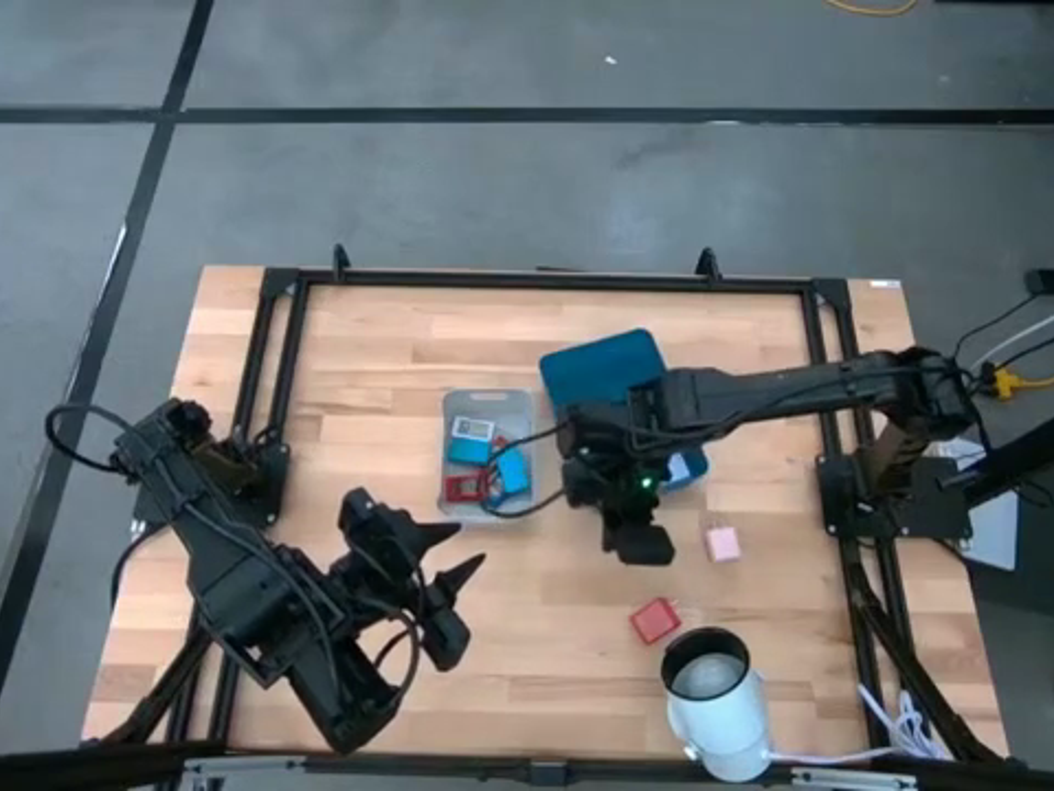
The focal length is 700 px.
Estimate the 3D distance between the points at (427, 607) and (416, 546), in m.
0.073
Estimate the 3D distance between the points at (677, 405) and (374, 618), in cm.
34.0
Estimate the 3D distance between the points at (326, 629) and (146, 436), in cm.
23.3
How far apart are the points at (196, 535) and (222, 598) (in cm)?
6.9
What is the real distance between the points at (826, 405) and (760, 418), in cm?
6.2
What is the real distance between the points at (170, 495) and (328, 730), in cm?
22.3
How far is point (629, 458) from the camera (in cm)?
76.8
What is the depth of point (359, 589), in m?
0.581
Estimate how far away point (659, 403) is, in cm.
70.1
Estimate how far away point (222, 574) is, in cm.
50.2
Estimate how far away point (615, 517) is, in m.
0.810
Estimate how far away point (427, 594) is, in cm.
60.4
